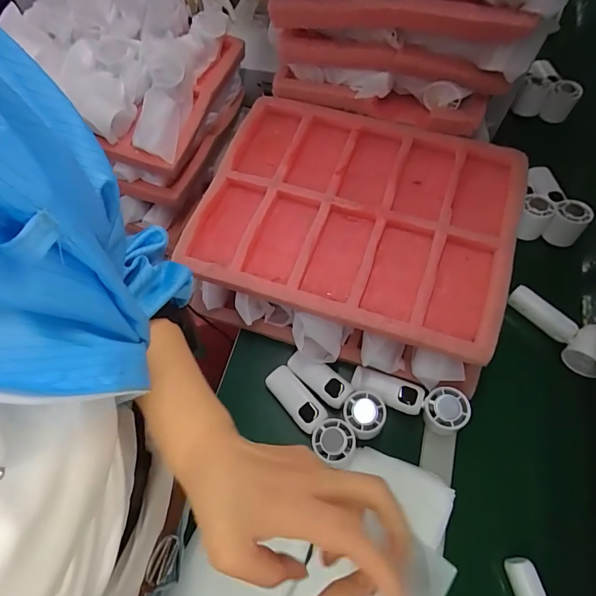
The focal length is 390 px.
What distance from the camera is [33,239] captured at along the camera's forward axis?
0.15 meters

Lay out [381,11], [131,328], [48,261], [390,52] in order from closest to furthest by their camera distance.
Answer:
[48,261] < [131,328] < [381,11] < [390,52]

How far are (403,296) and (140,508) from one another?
14.77 inches

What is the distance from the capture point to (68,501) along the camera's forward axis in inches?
8.58

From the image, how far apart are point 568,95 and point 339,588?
93.7 cm

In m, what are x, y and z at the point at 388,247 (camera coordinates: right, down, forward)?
(0.129, -0.072, 0.548)

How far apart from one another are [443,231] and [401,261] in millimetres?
69

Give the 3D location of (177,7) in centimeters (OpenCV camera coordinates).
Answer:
(-21.5, -52.0, 69.1)

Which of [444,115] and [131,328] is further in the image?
[444,115]

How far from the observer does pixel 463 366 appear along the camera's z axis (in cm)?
50.4

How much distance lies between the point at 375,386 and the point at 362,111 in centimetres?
43.4

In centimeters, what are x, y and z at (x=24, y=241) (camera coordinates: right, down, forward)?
(-10.5, -2.2, 14.8)

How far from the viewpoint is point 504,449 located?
53.5 centimetres

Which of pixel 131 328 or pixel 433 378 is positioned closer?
pixel 131 328

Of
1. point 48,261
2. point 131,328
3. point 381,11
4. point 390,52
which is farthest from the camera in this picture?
point 390,52

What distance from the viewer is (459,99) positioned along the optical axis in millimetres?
583

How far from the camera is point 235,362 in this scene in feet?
1.95

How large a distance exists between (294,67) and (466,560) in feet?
2.49

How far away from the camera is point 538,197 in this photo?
645mm

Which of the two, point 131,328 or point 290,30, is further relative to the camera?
point 290,30

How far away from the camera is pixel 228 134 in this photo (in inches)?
31.89

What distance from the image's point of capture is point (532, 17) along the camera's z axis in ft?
1.46

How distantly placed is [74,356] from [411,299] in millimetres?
411
